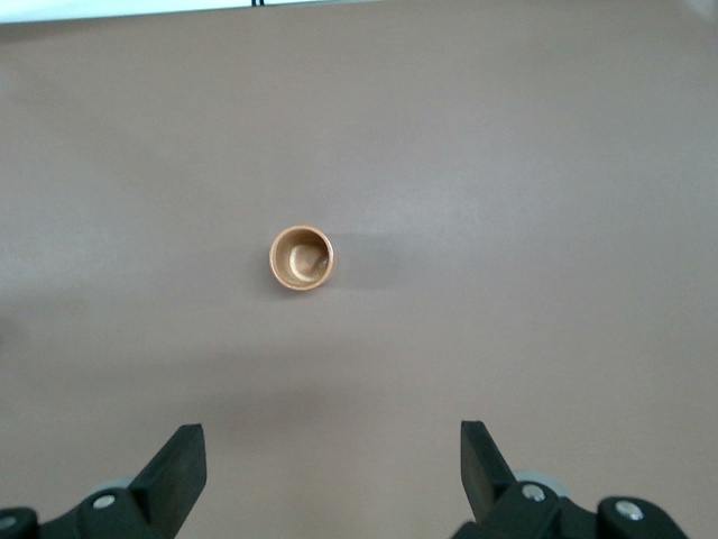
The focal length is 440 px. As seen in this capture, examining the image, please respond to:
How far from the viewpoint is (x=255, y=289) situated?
66.7 centimetres

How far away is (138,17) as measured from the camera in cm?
65.8

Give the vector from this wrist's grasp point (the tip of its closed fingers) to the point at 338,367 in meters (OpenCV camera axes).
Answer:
(-0.026, 0.089, 0.507)

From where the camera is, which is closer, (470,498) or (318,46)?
(470,498)

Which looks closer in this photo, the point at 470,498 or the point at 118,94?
the point at 470,498

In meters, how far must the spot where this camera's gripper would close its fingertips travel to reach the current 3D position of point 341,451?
0.556

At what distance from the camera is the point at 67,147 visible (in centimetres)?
66.1

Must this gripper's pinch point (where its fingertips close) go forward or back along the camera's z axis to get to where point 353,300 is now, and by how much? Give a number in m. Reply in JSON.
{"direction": "forward", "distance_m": 0.505}

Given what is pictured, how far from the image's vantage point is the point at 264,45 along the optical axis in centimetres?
66.0

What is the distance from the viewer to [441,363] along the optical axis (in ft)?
2.203

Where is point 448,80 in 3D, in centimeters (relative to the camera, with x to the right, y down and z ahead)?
(13.2, -29.3, 66.3)

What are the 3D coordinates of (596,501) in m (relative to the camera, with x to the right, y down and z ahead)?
(0.368, 0.361, 0.675)

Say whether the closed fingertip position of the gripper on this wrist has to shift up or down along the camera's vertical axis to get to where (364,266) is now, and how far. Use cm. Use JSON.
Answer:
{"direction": "up", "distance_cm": 6.7}

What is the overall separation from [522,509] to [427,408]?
60.0 cm

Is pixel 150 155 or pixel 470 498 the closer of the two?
pixel 470 498

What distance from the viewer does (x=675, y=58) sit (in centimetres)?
66.3

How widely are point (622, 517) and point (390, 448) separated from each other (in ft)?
2.041

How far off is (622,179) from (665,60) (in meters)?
0.194

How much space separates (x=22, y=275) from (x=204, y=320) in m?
0.290

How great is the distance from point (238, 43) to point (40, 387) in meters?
0.614

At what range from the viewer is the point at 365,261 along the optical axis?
668 millimetres

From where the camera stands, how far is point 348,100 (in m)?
0.663

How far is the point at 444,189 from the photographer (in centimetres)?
66.6

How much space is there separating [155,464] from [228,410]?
0.591 m

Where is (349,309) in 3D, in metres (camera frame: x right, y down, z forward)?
(-0.019, 0.058, 0.669)
